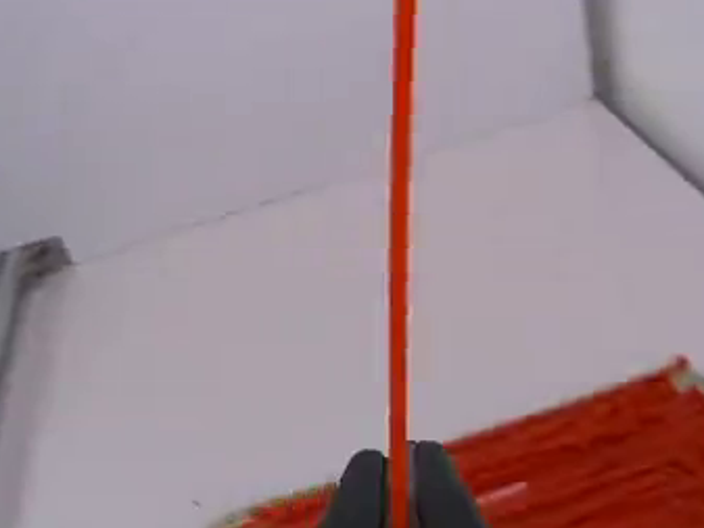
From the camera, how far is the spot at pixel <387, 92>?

0.867 m.

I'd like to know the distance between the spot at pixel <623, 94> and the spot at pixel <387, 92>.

0.271 m.

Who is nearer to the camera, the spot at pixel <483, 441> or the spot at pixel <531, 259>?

The spot at pixel <483, 441>.

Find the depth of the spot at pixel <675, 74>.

0.763 m.

